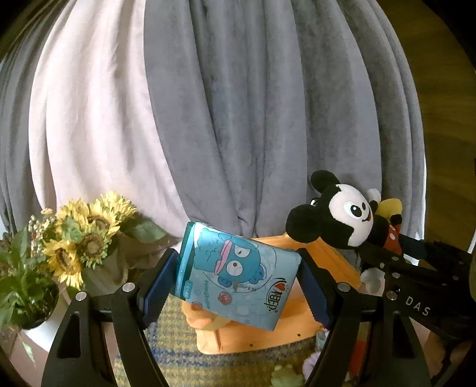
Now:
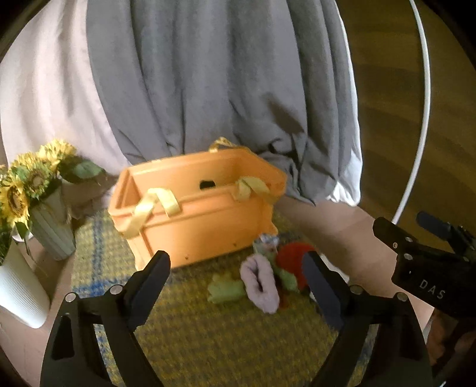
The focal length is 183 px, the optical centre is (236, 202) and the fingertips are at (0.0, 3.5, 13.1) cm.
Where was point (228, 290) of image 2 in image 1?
[289, 383]
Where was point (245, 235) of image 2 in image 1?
[309, 326]
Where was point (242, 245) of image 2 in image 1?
[306, 336]
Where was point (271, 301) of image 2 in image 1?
out of view
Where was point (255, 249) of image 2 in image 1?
[317, 343]
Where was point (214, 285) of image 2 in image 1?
[277, 378]
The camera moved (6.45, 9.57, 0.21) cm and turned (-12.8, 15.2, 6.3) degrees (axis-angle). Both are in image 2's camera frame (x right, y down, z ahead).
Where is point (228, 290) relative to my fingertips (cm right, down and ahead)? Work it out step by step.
Match in image 1: (289, 383)
Lens distortion: too large to triangulate
Depth ≈ 22.7 cm
Right of the camera ≈ -1.0 cm
Down from the camera ≈ 12.0 cm
Offset = (right, down, depth) − fingertips = (-1.0, 12.0, 22.7) − (0.0, 3.5, 13.1) = (-1.0, 8.5, 9.6) cm
If I closed now, would that point be between the fingertips? no
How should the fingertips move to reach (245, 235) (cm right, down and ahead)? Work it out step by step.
Match in image 1: (309, 326)
Lens distortion: too large to triangulate
Depth ≈ 35.0 cm
Right of the camera ≈ 1.9 cm
Down from the camera ≈ 6.5 cm
Offset = (right, down, depth) − fingertips = (1.9, 6.5, 35.0) − (0.0, 3.5, 13.1) = (1.9, 3.0, 21.9) cm
If I closed now, would that point be between the fingertips? no
